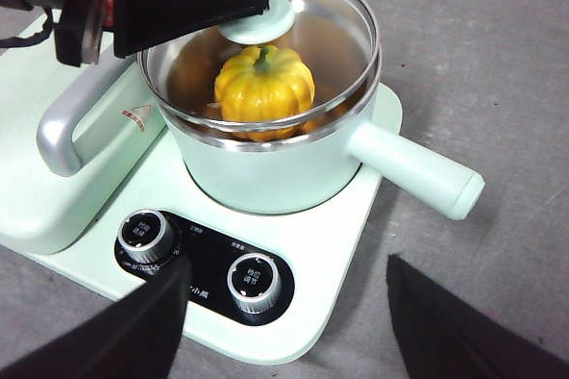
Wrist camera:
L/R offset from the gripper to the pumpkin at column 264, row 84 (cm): left: 1.7
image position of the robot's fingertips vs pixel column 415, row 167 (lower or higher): lower
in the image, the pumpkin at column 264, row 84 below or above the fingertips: above
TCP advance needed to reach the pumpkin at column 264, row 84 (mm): 224
